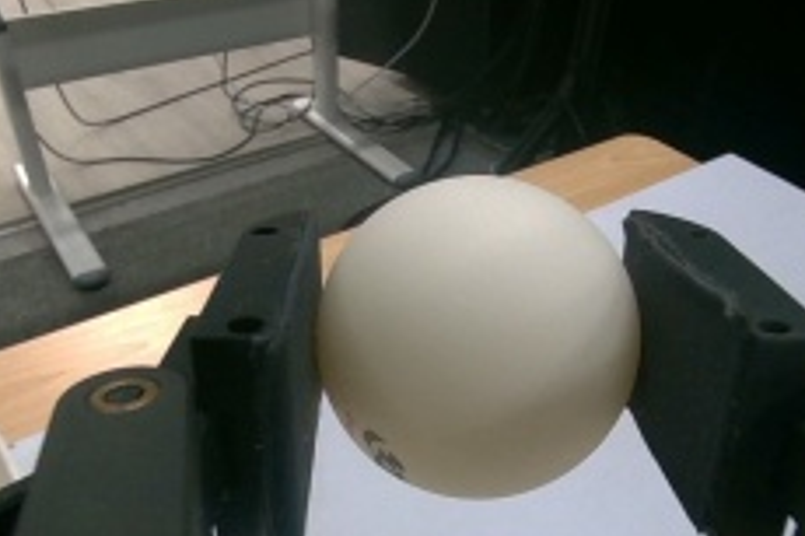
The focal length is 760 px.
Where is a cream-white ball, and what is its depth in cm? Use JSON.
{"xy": [481, 338], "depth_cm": 9.8}
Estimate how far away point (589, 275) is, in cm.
10.4
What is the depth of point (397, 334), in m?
0.100
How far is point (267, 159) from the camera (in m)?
2.013
